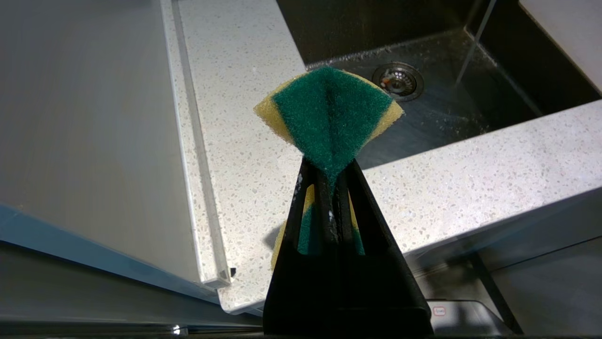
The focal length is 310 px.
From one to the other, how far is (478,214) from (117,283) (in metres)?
0.32

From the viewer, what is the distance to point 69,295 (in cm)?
15.2

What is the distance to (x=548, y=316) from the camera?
80.4cm

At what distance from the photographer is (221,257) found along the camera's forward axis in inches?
11.42

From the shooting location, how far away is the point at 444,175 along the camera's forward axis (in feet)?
1.11

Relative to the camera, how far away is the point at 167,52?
14.90 inches

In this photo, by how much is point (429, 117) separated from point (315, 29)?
0.28 m

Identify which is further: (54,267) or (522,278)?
(522,278)

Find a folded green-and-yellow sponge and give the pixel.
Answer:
(329, 112)

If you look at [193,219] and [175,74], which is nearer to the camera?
[193,219]

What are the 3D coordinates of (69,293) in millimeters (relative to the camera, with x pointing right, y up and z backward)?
(-114, -59, -151)

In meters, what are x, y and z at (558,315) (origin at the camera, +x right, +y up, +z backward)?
(0.651, -0.358, -0.773)

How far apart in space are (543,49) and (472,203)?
1.214ft

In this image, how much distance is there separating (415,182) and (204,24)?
382mm

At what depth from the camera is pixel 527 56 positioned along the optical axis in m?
0.54

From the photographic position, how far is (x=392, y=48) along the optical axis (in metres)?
0.67

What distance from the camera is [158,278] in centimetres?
20.0

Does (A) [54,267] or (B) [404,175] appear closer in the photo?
(A) [54,267]
